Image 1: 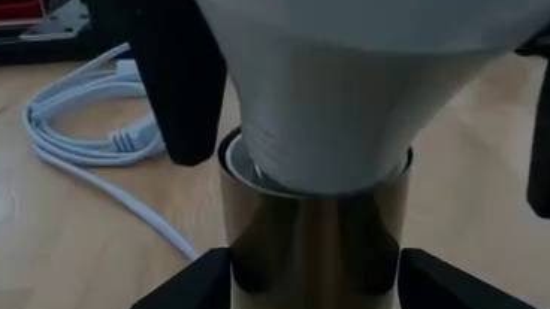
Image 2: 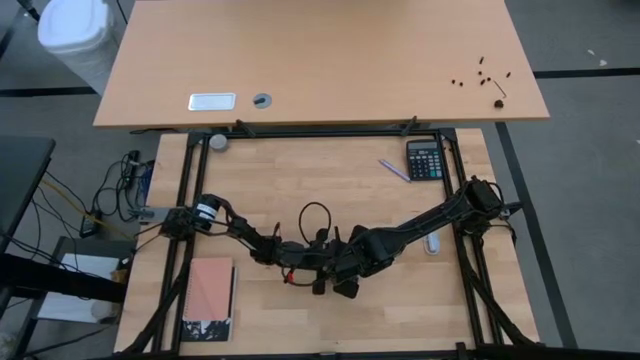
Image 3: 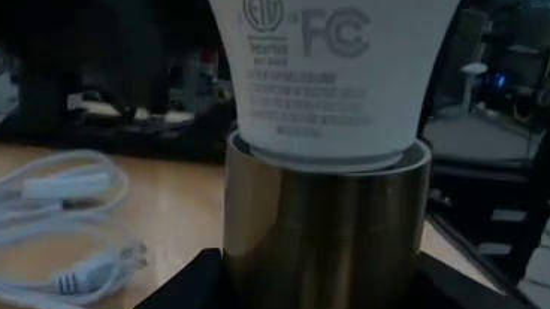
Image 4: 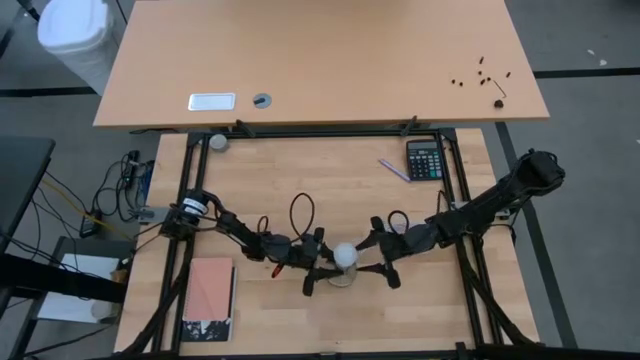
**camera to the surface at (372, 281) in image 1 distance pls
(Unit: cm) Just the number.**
8.6

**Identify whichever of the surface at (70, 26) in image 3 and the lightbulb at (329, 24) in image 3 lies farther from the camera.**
surface at (70, 26) in image 3

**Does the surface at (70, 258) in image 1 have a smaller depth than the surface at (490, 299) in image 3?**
No.

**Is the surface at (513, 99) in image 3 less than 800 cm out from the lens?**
Yes.

